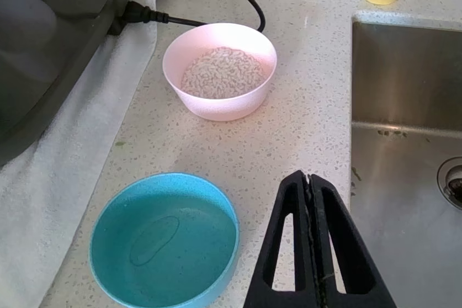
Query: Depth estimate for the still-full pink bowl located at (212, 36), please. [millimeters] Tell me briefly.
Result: The still-full pink bowl located at (212, 36) sits about 436 mm away.
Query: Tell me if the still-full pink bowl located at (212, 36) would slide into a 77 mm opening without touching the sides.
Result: no
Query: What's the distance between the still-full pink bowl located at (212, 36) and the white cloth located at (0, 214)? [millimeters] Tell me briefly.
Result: Approximately 301 mm.
